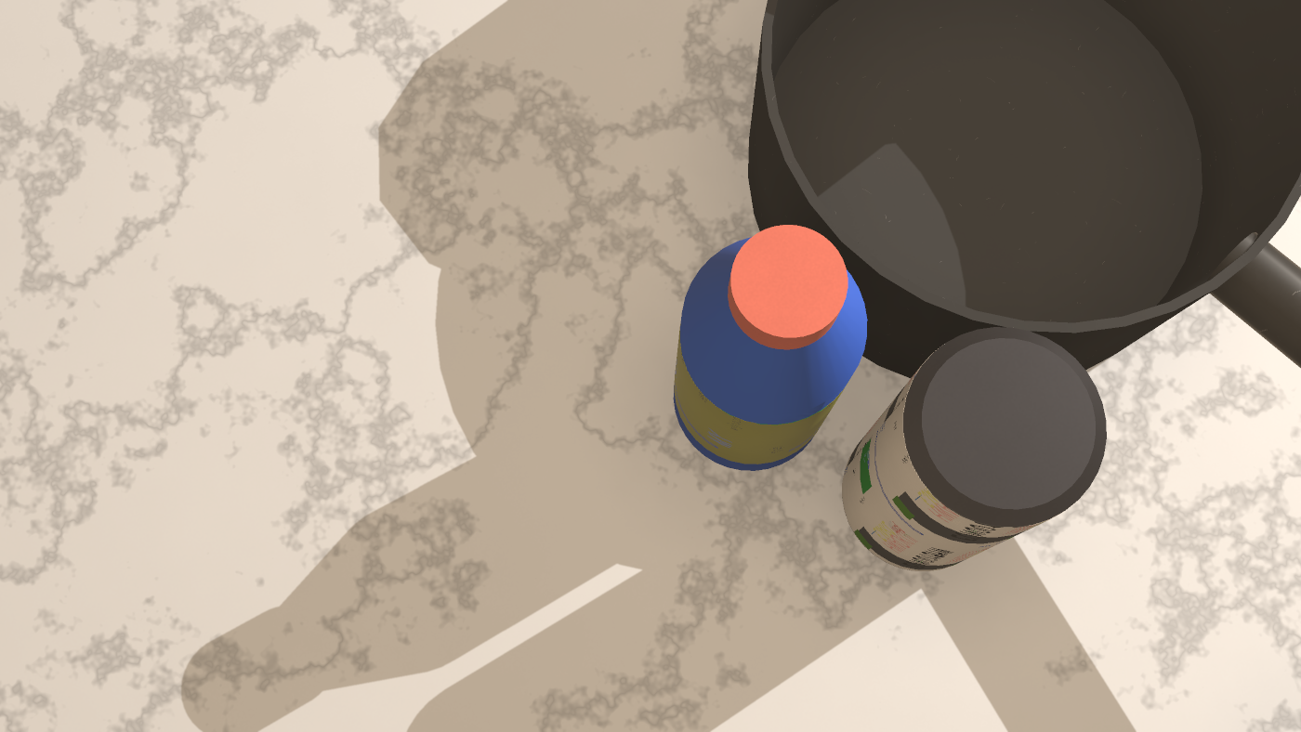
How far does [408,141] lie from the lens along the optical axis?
559 millimetres

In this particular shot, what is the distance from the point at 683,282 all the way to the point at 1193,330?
0.18 metres

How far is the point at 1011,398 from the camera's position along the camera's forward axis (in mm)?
403

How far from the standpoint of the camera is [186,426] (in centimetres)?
53.5

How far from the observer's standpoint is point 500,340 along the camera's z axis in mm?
543

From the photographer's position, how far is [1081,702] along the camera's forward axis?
0.52 m

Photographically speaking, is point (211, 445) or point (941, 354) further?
point (211, 445)

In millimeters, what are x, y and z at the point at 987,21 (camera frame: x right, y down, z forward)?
(123, -125, 566)

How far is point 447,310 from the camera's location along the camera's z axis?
545 mm

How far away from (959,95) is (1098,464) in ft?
0.66

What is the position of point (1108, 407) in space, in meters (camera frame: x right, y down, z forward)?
(0.159, 0.014, 0.539)

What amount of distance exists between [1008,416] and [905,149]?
178mm

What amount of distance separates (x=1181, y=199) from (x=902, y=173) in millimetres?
99

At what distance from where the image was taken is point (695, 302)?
1.424 feet

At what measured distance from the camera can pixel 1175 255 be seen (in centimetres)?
54.7

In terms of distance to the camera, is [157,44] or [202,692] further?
[157,44]

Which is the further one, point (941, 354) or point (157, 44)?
point (157, 44)

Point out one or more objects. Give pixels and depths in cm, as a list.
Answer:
- bottle (766, 346): 41.1 cm
